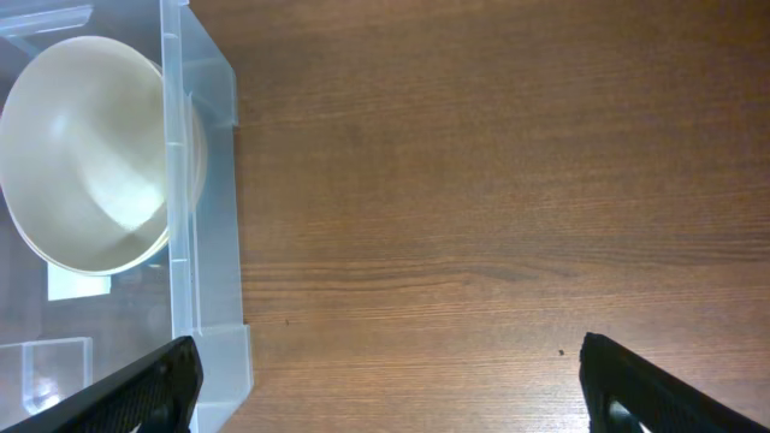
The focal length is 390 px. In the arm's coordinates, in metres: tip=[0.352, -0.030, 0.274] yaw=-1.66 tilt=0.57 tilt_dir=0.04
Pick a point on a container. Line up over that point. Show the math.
Container: at (84, 324)
Going straight down, the gripper lands at: (407, 291)
Gap right in the image ≈ -0.334 m
Gap up in the image ≈ -0.037 m
Image right, in the arm's axes = (cos(yaw), sin(yaw)) = (cos(-1.66), sin(-1.66)) = (-0.089, -0.996)
Image up, in the arm's axes = (-sin(yaw), cos(yaw)) = (0.996, -0.089)
Move = gap right · image right + gap up · image up = -0.334 · (-0.089, -0.996) + (-0.037) · (0.996, -0.089) = (-0.007, 0.336) m
Target = tip + move = (0.352, -0.030) + (-0.007, 0.336) = (0.345, 0.306) m
Length of the move = √((-0.007)² + 0.336²) = 0.336 m
Lined up already (within 0.02 m)? 0.336 ≥ 0.02, so no
